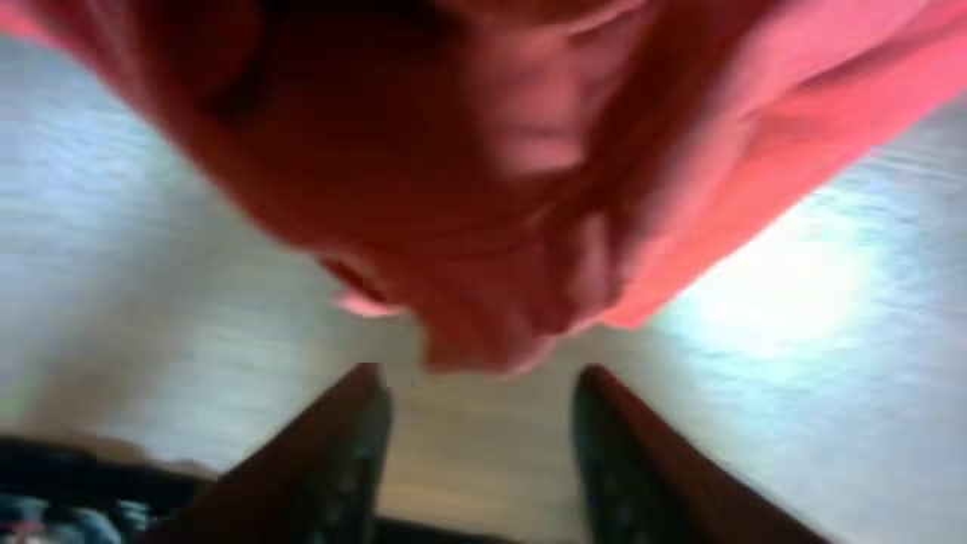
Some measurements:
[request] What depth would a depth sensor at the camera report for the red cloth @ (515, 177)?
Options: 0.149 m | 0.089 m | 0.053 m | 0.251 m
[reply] 0.149 m
